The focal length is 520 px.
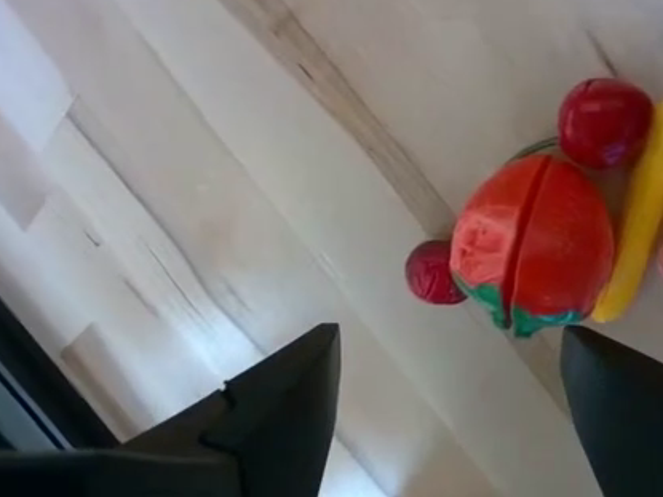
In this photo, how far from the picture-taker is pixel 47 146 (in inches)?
9.84

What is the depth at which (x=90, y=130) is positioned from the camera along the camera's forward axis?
0.769 feet

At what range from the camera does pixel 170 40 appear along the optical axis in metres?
0.200

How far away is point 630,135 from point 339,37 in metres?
0.094

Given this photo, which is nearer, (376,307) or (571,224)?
(571,224)

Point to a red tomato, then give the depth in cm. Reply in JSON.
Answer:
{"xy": [532, 243], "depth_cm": 12.2}

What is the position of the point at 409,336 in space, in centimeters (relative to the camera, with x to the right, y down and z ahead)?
(3.0, 3.3, 19.4)

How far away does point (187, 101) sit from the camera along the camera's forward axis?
20.5 centimetres

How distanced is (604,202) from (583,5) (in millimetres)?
54

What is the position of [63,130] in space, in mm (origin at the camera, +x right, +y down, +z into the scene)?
(-115, -51, 242)

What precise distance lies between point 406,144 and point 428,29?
3.6 centimetres

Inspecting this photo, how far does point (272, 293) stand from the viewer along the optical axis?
218 millimetres

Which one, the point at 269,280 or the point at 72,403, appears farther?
the point at 72,403

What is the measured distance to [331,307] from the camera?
0.207 metres

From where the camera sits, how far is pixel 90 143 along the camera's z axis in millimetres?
237

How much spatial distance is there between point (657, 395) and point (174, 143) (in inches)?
7.59

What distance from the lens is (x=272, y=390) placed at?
0.075 meters
